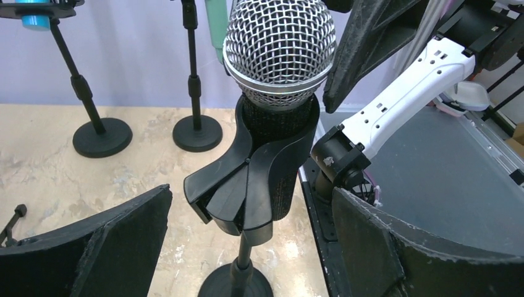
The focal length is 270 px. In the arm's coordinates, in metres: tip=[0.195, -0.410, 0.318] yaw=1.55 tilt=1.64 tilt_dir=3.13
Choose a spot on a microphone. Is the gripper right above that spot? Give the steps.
Microphone: at (280, 39)
Going straight down, the gripper lands at: (251, 194)
Gap right in the picture ≈ 0.007 m
Gap up in the picture ≈ 0.011 m
Picture right, in the arm's axes = (cos(yaw), sin(yaw)) = (cos(1.55), sin(1.55)) = (0.021, 1.000)
Picture up, in the arm's axes = (-sin(yaw), cos(yaw)) = (-1.000, 0.021)
Move = gap right * picture right + gap up * picture up = 0.007 * (0.021, 1.000) + 0.011 * (-1.000, 0.021) = (-0.011, 0.007) m
New position = tip + move = (0.195, -0.410) + (-0.011, 0.007) = (0.184, -0.403) m
Length of the move = sqrt((-0.011)^2 + 0.007^2) = 0.013 m
Lined up (within 0.02 m)? 0.013 < 0.02, so yes
